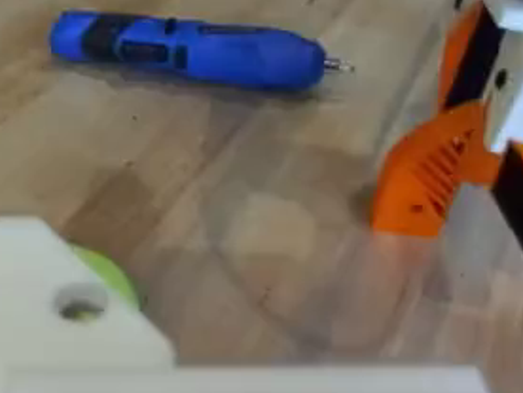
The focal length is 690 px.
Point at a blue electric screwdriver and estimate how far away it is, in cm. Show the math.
Pixel: (192, 50)
Endpoints: (49, 39), (345, 66)
Apparent size = √((345 - 49)² + (66 - 39)²) = 297 px
Physical size ≈ 23.4 cm
Distance = focal length · physical size / apparent size = 690 · 23.4 / 297 = 54.4 cm
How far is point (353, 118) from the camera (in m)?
0.51
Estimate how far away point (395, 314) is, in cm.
36.3
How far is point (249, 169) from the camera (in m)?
0.45
